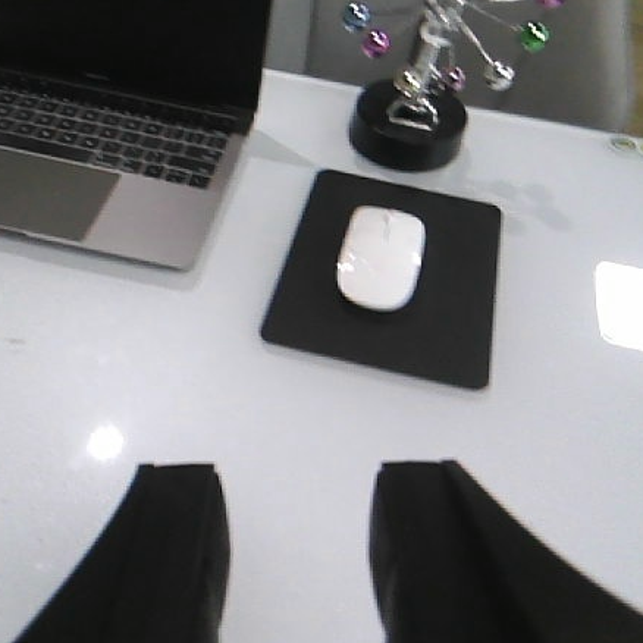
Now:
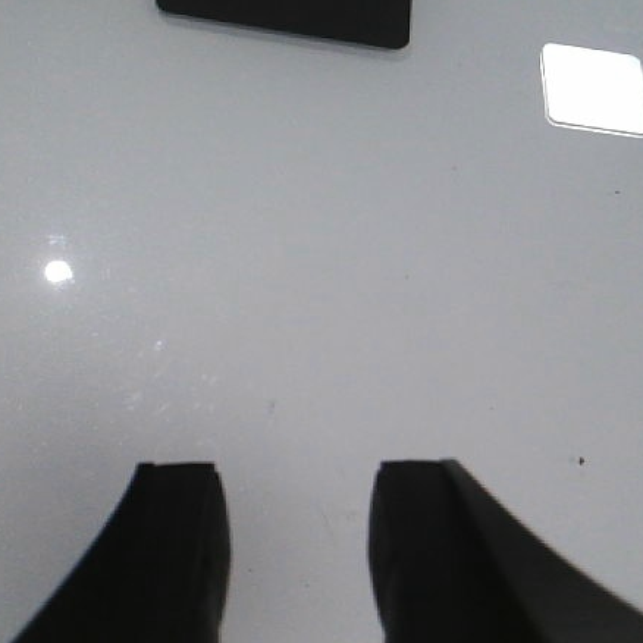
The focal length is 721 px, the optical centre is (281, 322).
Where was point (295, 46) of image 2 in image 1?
[383, 381]
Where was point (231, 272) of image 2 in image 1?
[312, 634]
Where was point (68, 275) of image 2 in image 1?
hidden
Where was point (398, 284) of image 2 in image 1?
out of view
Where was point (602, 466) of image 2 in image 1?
out of view
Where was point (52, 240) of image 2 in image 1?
hidden
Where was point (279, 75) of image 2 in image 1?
[367, 411]
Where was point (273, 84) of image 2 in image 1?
[361, 420]
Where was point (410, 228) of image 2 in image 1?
hidden
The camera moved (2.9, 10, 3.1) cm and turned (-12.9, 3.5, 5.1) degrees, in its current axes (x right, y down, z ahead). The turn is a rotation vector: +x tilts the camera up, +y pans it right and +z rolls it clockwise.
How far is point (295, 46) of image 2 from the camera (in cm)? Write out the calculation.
In image 1: (383, 381)
Lens distortion: small
Without the rotation = (383, 381) rotated by (12.9, -3.5, -5.1) degrees = (337, 211)
Disparity in y = 211 - 46 = 165 px
Pixels from centre = 211 - 322 = -111 px
Depth = (focal length × move down - pixels from centre × move ahead) / disparity = (721 × 10 - (-111) × 3.1) / 165 = (7210 - (-344.1)) / 165 = 7554.1 / 165 = 45.8 cm
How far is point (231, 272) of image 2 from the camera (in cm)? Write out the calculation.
In image 1: (312, 634)
Lens distortion: small
Without the rotation = (312, 634) rotated by (12.9, -3.5, -5.1) degrees = (286, 454)
Disparity in y = 454 - 272 = 182 px
Pixels from centre = 454 - 322 = 132 px
Depth = (focal length × move down - pixels from centre × move ahead) / disparity = (721 × 10 - 132 × 3.1) / 182 = (7210 - 409.2) / 182 = 6800.8 / 182 = 37.4 cm
